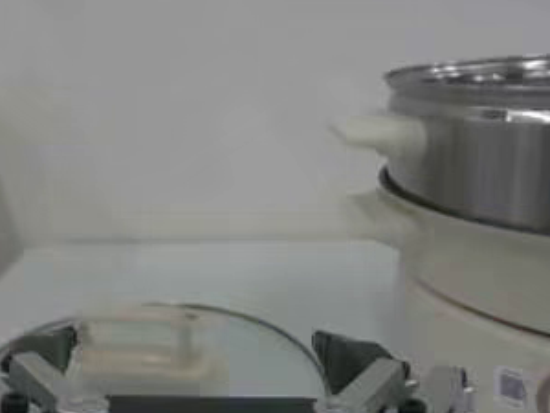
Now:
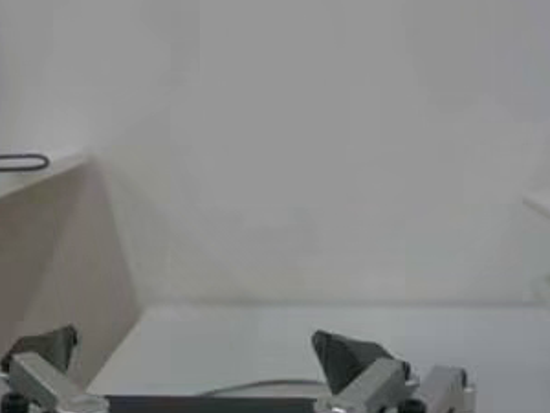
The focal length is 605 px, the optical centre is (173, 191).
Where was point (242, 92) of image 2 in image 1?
[114, 37]
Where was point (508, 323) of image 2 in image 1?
[350, 251]
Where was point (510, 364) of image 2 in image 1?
[343, 284]
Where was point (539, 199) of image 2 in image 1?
[339, 123]
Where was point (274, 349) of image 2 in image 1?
[138, 280]
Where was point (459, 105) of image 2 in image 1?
[312, 52]
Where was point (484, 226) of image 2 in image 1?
[335, 165]
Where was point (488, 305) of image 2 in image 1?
[338, 238]
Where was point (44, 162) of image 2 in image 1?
out of view
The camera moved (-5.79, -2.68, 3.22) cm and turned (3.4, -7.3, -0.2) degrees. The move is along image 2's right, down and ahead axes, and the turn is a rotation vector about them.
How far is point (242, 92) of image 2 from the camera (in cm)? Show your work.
Match in image 1: (114, 37)
Lens distortion: small
Without the rotation = (114, 37) rotated by (-3.4, 7.3, 0.2) degrees = (192, 75)
Parallax in x = 192 - 242 = -50 px
Pixels from centre = 192 - 173 = 19 px
Depth = (focal length × move right - pixels from centre × move ahead) / parallax = (605 × (-5.79) - 19 × 3.22) / (-50) = (-3502.95 - 61.18) / (-50) = -3564.13 / (-50) = 71.3 cm
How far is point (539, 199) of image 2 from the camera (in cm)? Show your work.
Match in image 1: (339, 123)
Lens distortion: small
Without the rotation = (339, 123) rotated by (-3.4, 7.3, 0.2) degrees = (424, 158)
Parallax in x = 424 - 539 = -115 px
Pixels from centre = 424 - 173 = 251 px
Depth = (focal length × move right - pixels from centre × move ahead) / parallax = (605 × (-5.79) - 251 × 3.22) / (-115) = (-3502.95 - 808.22) / (-115) = -4311.17 / (-115) = 37.5 cm
